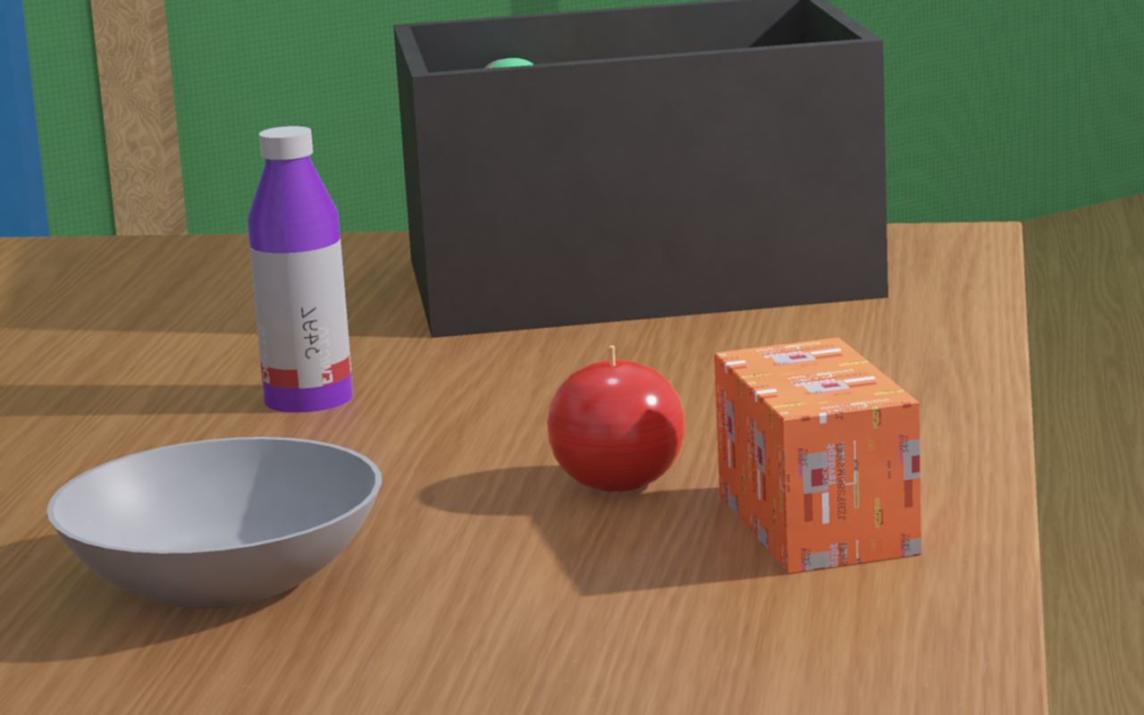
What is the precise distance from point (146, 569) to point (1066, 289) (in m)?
3.792

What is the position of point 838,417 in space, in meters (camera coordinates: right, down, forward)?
(0.127, 0.029, 1.231)

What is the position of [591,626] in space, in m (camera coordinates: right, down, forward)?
(0.009, 0.124, 1.201)

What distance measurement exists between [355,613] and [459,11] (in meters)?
3.339

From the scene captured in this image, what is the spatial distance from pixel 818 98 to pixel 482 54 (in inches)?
10.77

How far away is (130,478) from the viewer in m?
1.324

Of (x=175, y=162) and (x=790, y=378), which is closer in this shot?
(x=790, y=378)

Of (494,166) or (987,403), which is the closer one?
(987,403)

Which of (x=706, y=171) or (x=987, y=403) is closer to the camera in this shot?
(x=987, y=403)

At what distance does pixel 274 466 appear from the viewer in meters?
1.339

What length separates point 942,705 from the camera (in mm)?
1099

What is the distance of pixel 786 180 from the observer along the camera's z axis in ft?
5.459

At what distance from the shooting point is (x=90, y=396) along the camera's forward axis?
1.585 m

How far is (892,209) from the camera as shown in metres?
5.118

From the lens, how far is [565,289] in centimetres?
166.6

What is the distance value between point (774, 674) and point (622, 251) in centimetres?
56.7

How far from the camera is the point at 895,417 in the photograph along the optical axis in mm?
1238

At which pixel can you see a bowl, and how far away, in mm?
(214,515), 1331 mm
